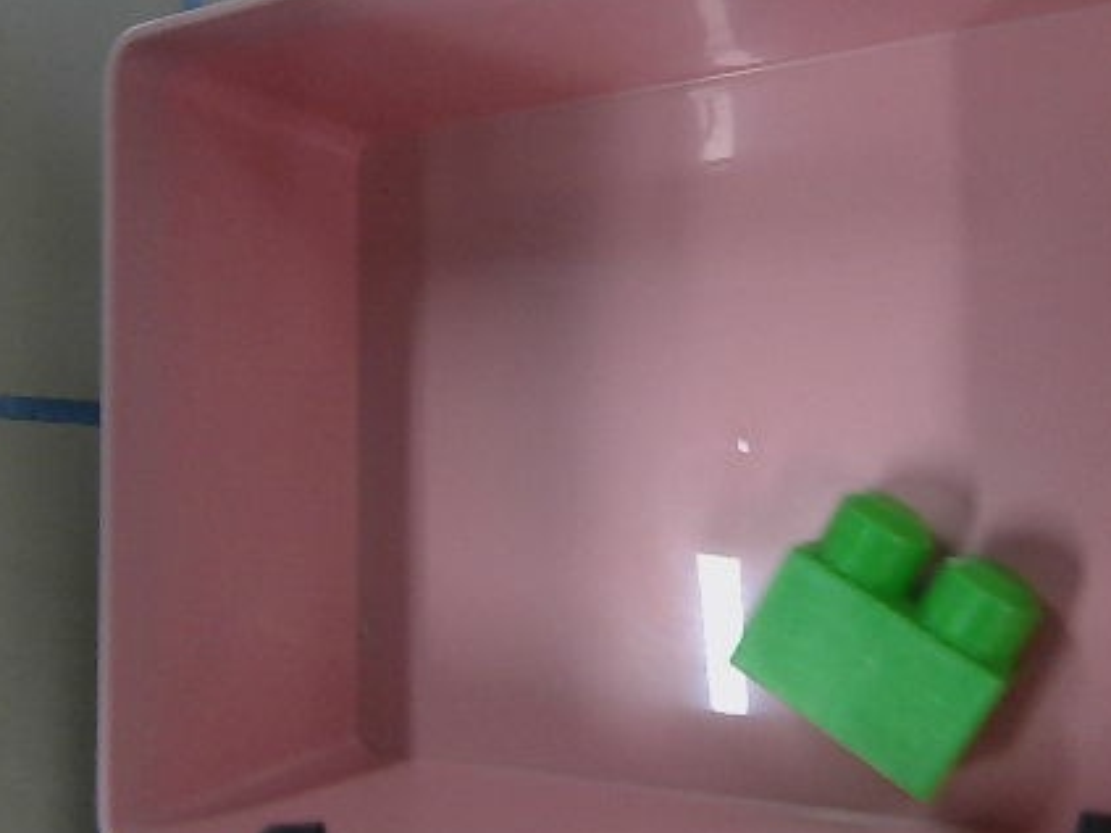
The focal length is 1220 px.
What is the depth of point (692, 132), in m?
0.376
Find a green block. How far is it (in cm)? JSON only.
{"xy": [894, 671], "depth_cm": 31.1}
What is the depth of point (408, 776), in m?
0.405
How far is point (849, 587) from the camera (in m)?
0.317
